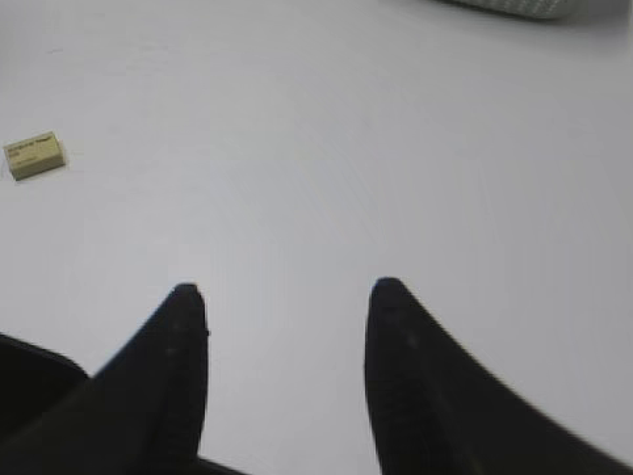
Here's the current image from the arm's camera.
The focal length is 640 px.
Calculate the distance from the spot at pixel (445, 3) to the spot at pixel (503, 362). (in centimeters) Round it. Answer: 28 centimeters
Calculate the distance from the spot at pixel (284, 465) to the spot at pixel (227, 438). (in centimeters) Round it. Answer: 3 centimeters
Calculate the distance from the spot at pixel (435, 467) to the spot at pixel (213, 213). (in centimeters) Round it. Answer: 31 centimeters
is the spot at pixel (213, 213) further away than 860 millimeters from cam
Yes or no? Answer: no
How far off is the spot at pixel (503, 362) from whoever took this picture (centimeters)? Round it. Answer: 34 centimeters
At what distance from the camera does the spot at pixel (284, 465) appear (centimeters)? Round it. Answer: 31 centimeters
